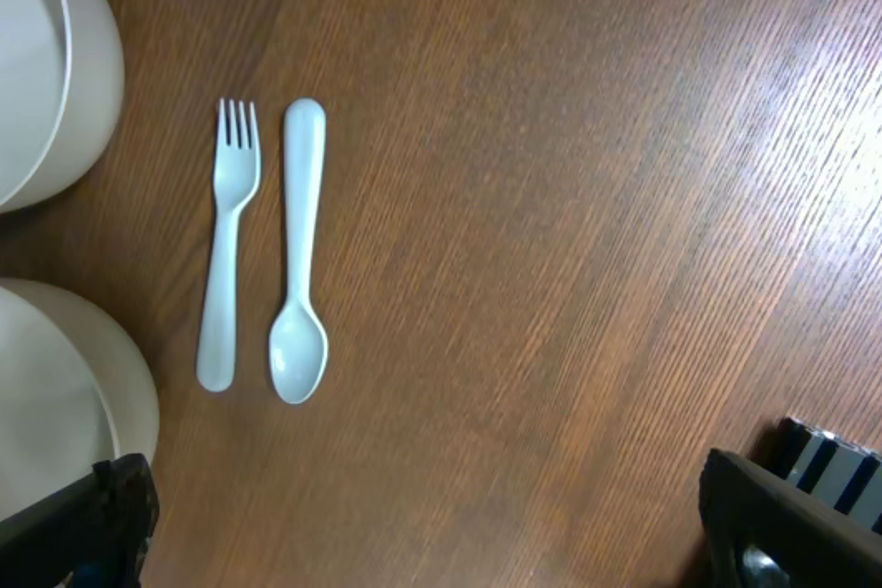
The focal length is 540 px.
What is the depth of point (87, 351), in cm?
25.5
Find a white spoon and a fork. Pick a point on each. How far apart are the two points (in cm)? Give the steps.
White spoon: pixel (298, 336), depth ≈ 29.5 cm
Fork: pixel (236, 178), depth ≈ 28.8 cm
Difference in the image plane ≈ 9.1 cm
Depth difference = 29.5 − 28.8 = 0.7 cm
Straight-line distance = √(difference in the image plane² + depth difference²) = √(9.1² + 0.7²) = 9.1 cm
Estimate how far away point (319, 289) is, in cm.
29.7
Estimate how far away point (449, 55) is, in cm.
27.0
